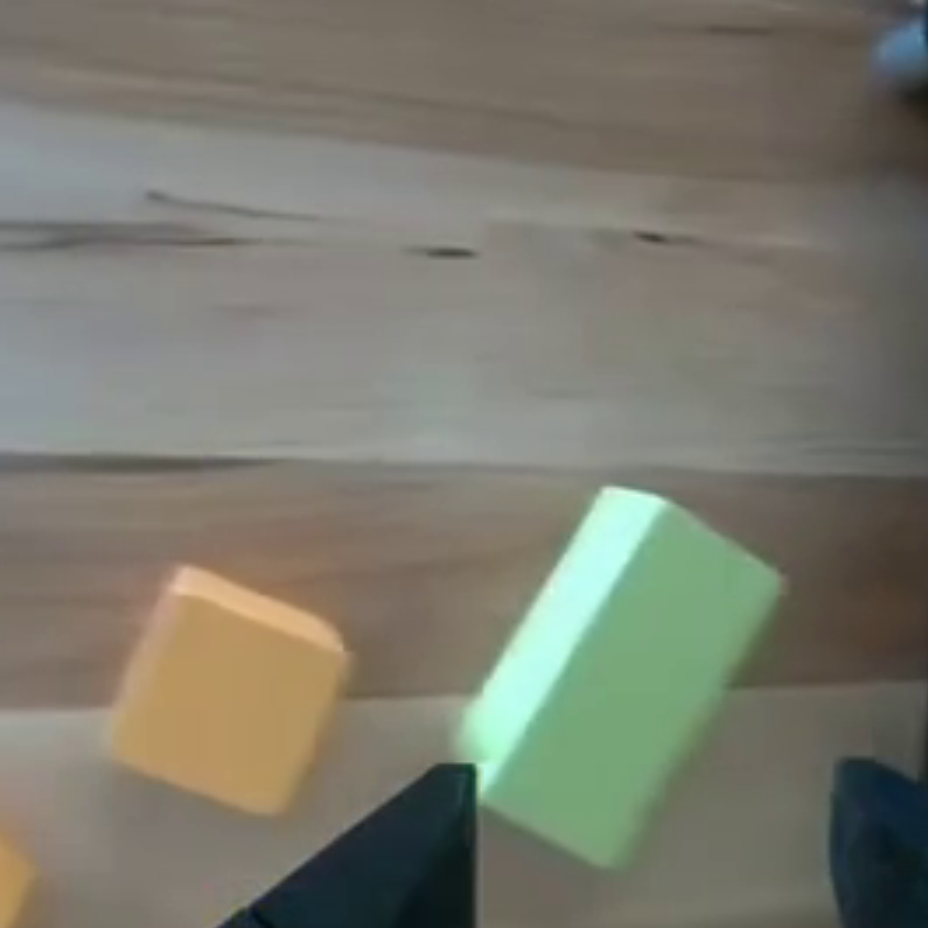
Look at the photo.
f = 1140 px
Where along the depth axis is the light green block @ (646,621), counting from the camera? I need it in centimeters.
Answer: 19.5 cm
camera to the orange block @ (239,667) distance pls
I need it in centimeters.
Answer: 18.0 cm
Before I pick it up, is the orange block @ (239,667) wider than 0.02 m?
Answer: Yes
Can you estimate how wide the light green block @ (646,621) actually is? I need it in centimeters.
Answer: 3.8 cm
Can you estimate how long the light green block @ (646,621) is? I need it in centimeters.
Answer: 6.0 cm
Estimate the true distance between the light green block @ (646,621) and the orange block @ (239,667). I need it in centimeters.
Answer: 6.8 cm
